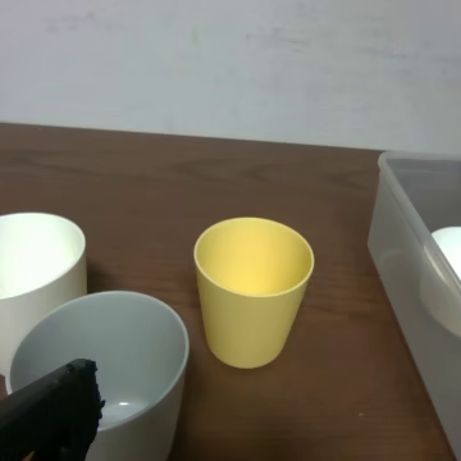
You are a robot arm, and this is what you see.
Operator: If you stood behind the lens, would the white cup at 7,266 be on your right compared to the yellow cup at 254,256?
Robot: No.
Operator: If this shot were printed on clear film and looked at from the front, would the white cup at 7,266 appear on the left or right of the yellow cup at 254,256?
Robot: Left.
